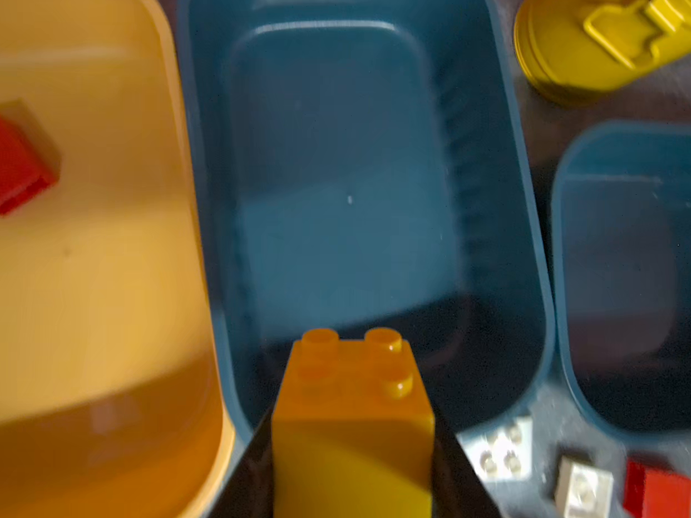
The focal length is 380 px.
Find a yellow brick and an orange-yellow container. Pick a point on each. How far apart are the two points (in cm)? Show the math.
Yellow brick: at (353, 414), depth ≈ 7.4 cm
Orange-yellow container: at (23, 412), depth ≈ 19.6 cm
Offset in the image plane ≈ 18.3 cm
Depth offset = 19.6 - 7.4 = 12.2 cm
Straight-line distance = sqrt(offset in the image plane^2 + depth offset^2) = sqrt(18.3^2 + 12.2^2) = 22.0 cm
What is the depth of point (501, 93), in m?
0.203
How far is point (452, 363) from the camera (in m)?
0.233
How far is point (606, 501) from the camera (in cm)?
24.6
